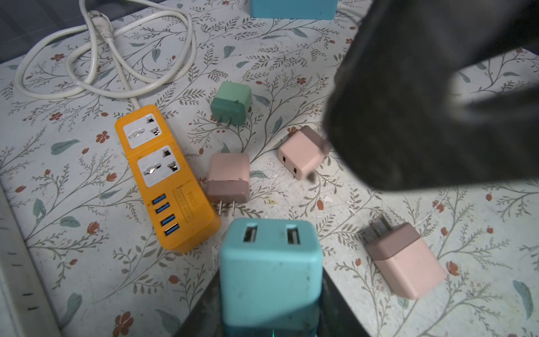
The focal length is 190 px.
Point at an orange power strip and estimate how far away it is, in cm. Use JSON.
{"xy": [163, 174], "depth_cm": 18.7}
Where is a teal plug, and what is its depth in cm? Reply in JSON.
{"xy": [270, 268], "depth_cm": 6.9}
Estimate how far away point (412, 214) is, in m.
0.203
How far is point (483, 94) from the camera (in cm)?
27.5
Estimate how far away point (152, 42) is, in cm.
32.6
